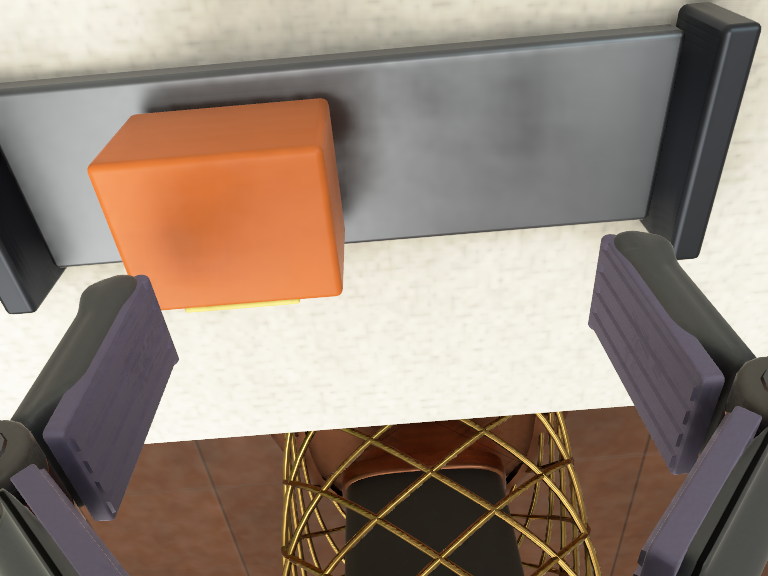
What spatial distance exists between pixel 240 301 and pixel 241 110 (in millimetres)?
52

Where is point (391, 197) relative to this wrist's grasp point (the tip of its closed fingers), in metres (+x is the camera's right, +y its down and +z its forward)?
(0.004, -0.031, 0.056)

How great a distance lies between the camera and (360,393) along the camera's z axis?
0.835ft

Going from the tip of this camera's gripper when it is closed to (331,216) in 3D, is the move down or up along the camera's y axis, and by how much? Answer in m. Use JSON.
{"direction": "up", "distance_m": 0.020}

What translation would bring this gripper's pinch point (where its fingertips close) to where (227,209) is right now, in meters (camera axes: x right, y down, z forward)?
(-0.037, -0.021, 0.012)

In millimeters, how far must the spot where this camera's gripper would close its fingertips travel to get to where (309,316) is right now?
97

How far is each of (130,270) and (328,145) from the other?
61 millimetres

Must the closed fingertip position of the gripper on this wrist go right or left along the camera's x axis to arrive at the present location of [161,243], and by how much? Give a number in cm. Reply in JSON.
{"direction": "left", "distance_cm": 5.5}

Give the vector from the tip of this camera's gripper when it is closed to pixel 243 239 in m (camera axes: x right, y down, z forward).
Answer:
(-0.034, -0.014, 0.017)

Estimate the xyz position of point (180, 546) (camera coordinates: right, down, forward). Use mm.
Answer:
(-530, 674, 1575)

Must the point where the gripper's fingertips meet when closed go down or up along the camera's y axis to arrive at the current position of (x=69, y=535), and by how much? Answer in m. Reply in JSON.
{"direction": "down", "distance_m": 0.030}

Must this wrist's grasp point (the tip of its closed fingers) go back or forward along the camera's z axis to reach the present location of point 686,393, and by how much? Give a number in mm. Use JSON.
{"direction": "back", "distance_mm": 39}

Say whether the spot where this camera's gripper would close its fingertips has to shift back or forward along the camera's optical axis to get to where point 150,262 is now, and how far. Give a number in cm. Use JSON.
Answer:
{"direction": "forward", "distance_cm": 2.0}

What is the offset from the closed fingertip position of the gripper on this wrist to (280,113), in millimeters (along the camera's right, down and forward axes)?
(-26, -48, 23)

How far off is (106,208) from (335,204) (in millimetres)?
57

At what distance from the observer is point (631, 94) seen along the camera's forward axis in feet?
0.576

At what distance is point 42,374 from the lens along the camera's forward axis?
10.6cm

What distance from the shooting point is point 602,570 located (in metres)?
1.720

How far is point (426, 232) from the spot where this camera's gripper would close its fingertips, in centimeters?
6.9

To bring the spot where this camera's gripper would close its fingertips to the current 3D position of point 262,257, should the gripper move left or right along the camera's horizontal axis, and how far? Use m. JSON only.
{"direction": "left", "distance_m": 0.030}
